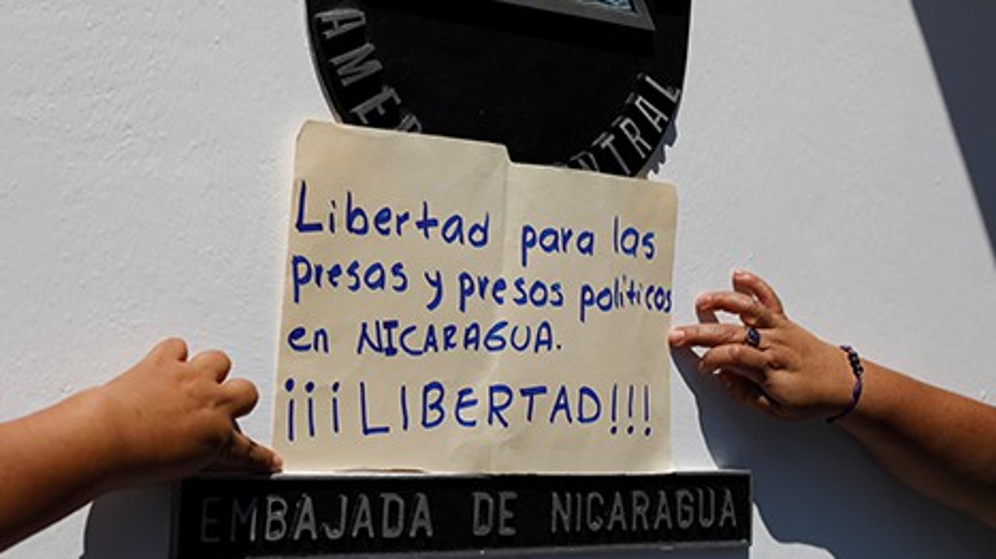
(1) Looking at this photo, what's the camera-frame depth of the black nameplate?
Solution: 212 cm
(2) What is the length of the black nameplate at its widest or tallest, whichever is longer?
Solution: 58 cm
